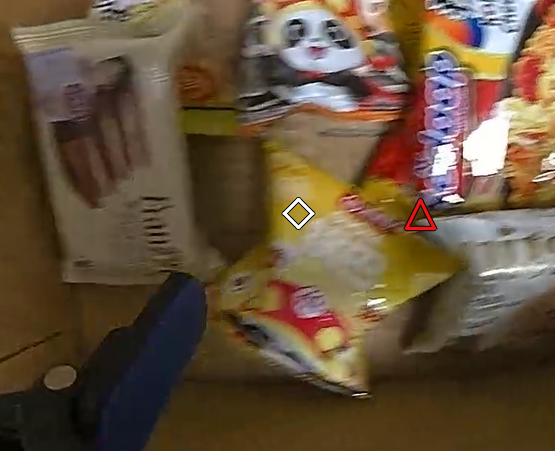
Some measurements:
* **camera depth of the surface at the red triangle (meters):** 0.175
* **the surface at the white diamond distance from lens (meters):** 0.172
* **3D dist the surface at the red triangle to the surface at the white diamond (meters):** 0.046
